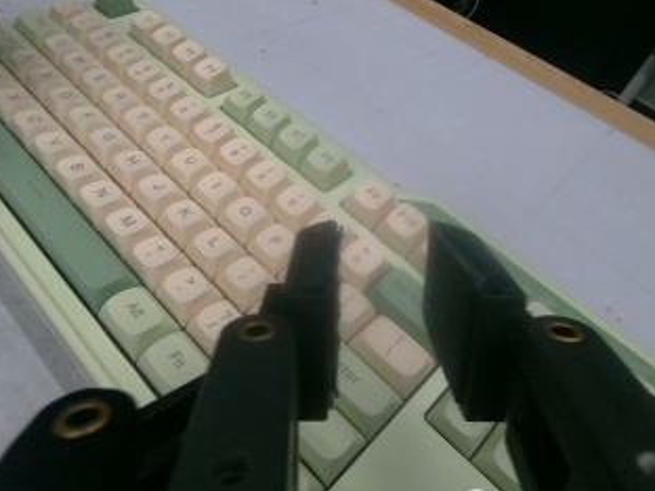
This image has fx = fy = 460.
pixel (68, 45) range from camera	24.3 cm
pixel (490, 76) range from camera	36.6 cm
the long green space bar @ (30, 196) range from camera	17.9 cm
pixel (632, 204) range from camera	28.7 cm
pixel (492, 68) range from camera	37.6 cm
